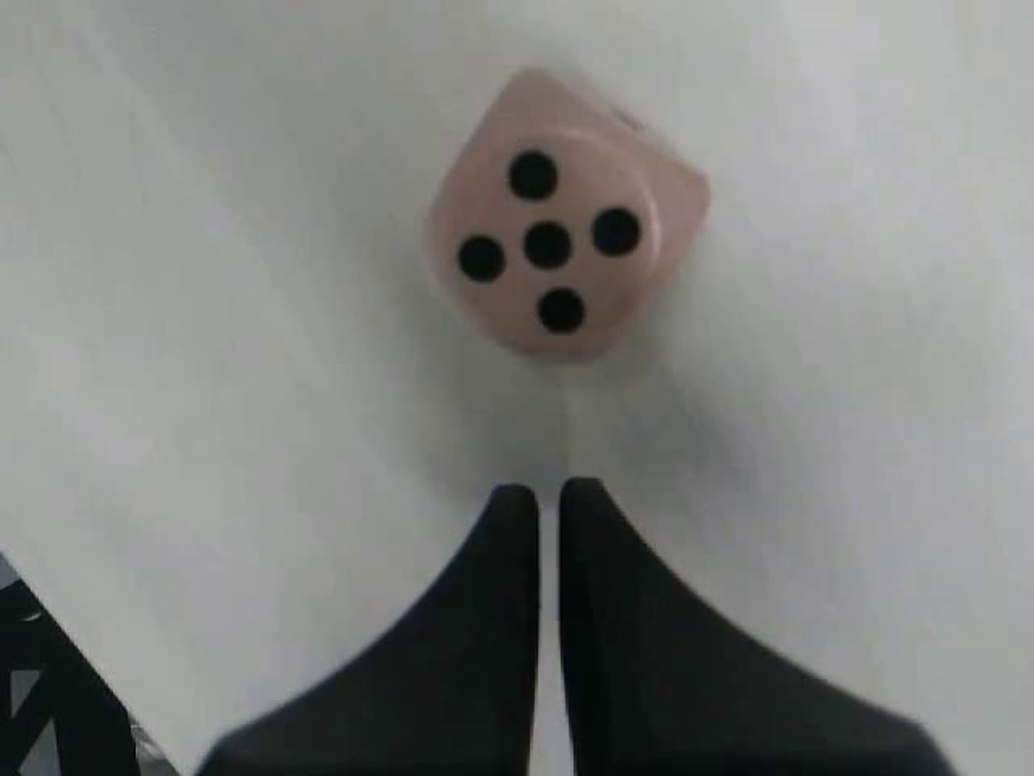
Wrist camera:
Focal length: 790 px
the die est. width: 2.9cm
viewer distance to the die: 9.5cm
